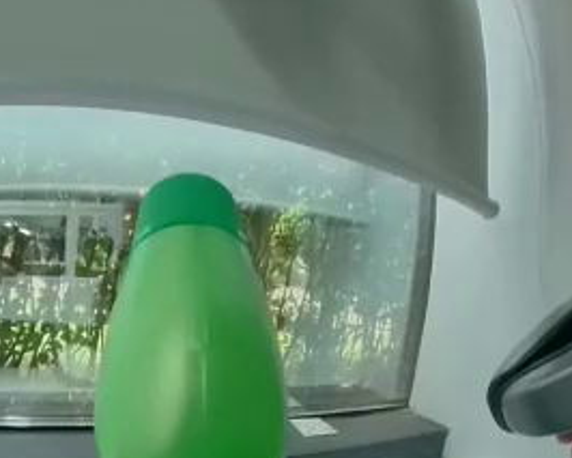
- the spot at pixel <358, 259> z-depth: 49.9 centimeters
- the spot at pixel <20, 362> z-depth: 27.4 centimeters
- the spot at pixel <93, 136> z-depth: 35.1 centimeters
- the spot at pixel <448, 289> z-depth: 46.8 centimeters
